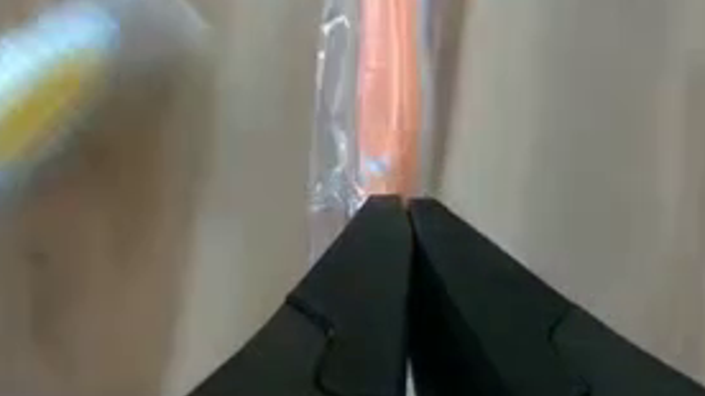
Prompt: Check whether the distance from the camera to the surface at [374, 231] exceeds 1.9in.
Response: Yes

Prompt: Of the two, the surface at [565, 152] and the surface at [19, 6], which is closest to the camera?
Response: The nearer one is the surface at [19, 6].

Prompt: Is the surface at [8, 37] nearer the camera than the surface at [604, 364] is?
Response: No

Prompt: Along the viewing direction, how far away is the surface at [31, 141]? In inches, please.
Response: Its depth is about 5.2in.

